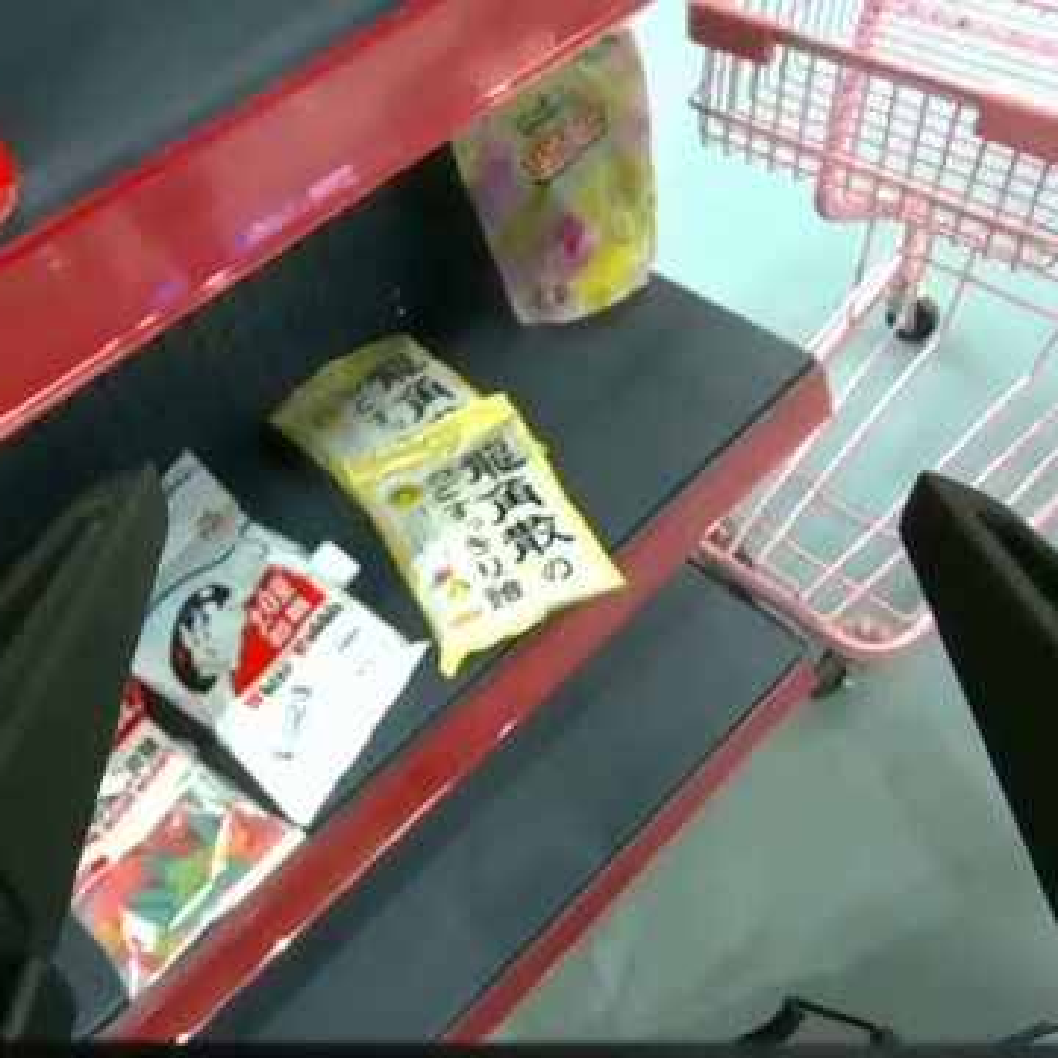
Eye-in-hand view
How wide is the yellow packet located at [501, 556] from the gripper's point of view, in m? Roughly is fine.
Best guess: 0.13 metres.
